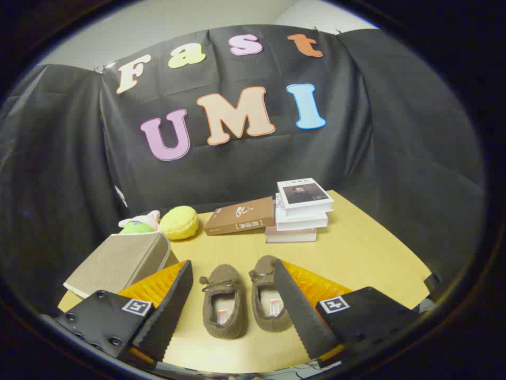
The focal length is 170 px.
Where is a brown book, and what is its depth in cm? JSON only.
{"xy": [247, 215], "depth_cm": 64.9}
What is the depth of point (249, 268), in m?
0.46
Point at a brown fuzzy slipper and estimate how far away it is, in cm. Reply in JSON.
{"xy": [271, 315], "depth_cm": 24.5}
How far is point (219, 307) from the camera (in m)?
0.29
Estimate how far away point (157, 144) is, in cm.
94.6
